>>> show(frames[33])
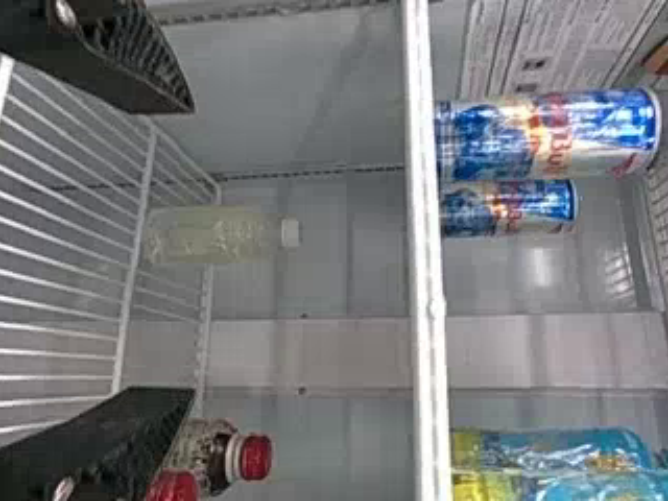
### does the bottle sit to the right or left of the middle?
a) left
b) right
a

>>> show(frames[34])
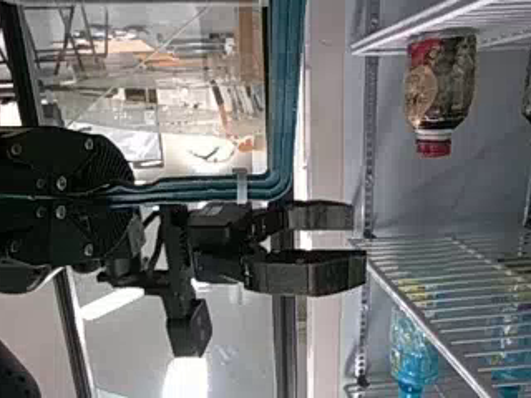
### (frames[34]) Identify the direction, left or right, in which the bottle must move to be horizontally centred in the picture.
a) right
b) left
b

